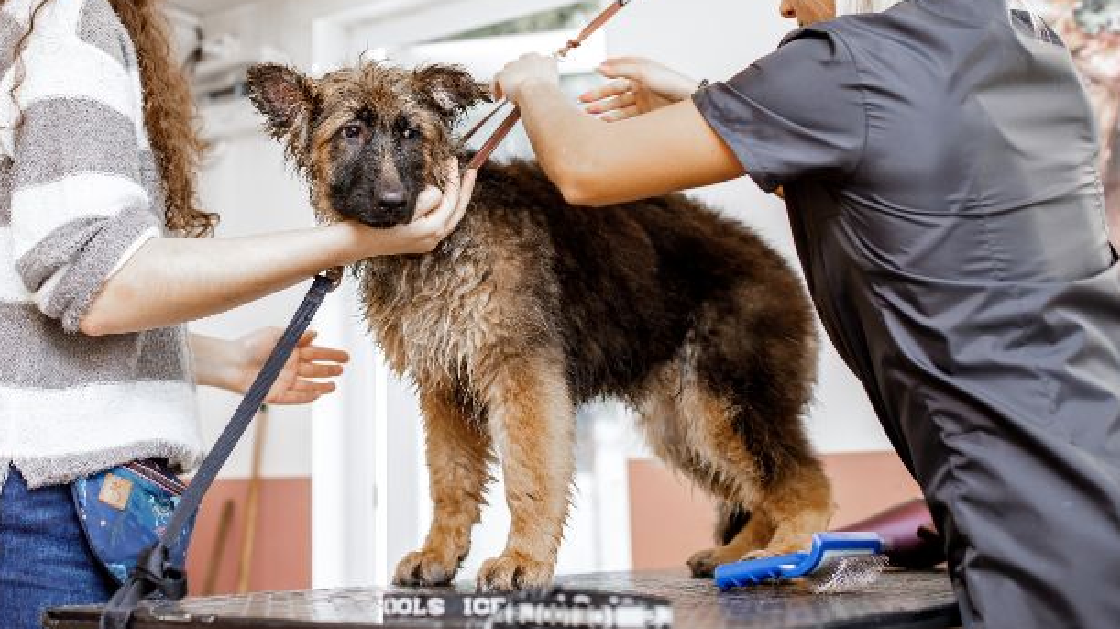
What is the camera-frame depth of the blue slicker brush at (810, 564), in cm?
161.0
